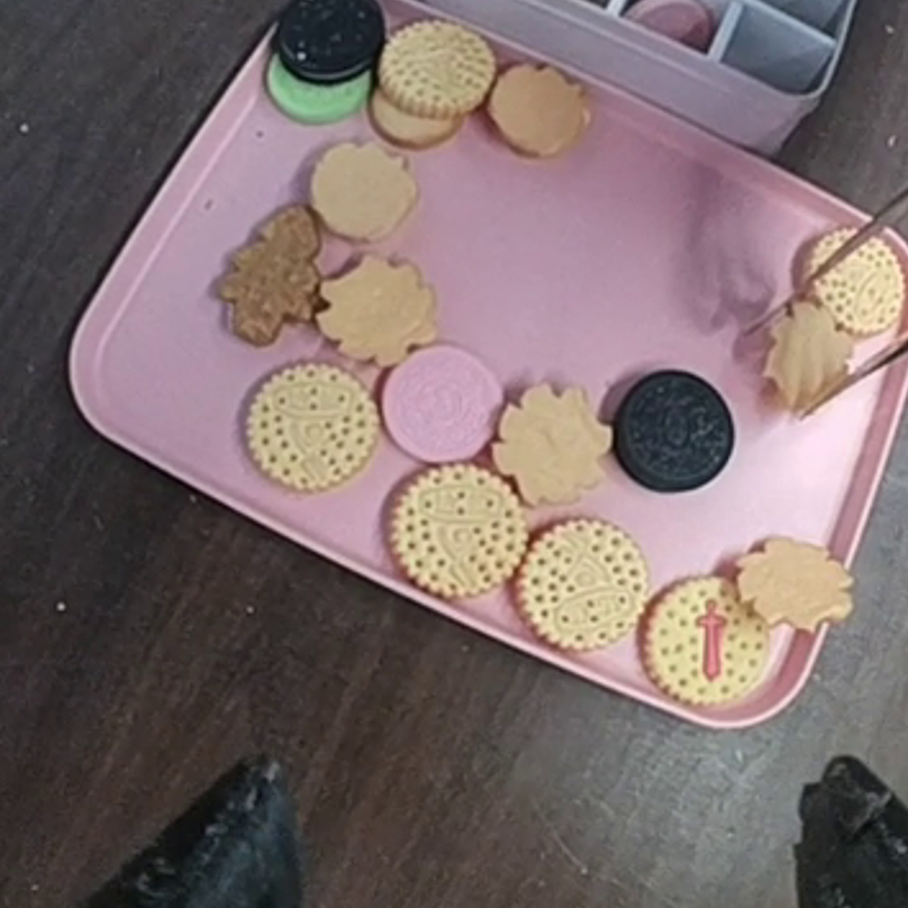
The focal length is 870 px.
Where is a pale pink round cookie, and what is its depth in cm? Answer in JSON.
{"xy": [442, 396], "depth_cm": 31.4}
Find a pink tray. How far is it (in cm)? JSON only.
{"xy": [606, 262], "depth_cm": 34.1}
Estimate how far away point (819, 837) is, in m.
0.086
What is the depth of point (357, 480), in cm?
30.7
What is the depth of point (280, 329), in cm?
31.6
